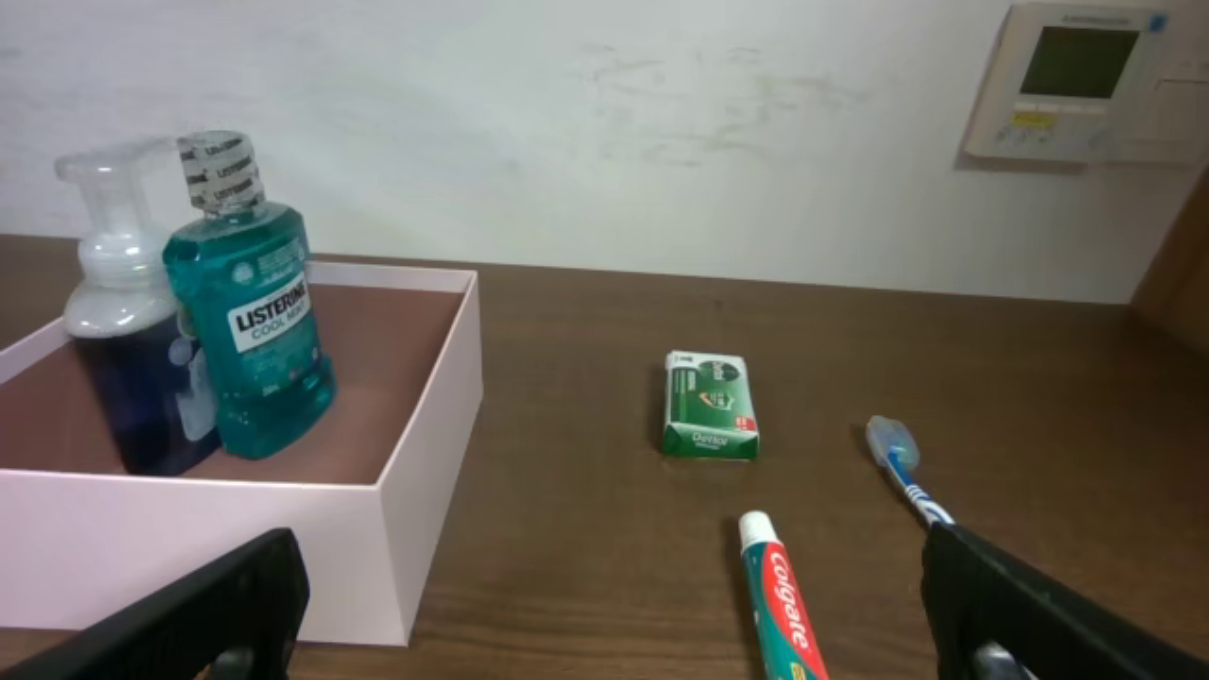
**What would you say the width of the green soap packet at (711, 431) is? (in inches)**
2.1 in

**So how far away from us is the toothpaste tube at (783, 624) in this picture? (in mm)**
258 mm

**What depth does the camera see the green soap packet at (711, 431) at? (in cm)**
36.5 cm

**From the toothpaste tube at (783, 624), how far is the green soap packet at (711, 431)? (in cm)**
12.6 cm

